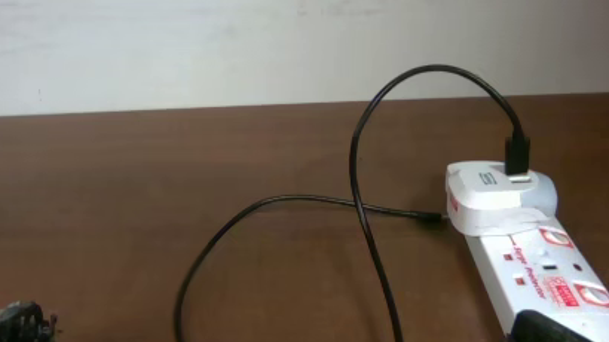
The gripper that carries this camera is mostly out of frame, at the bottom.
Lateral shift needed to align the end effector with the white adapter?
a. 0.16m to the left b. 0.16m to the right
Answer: b
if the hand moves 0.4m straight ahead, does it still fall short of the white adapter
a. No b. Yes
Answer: a
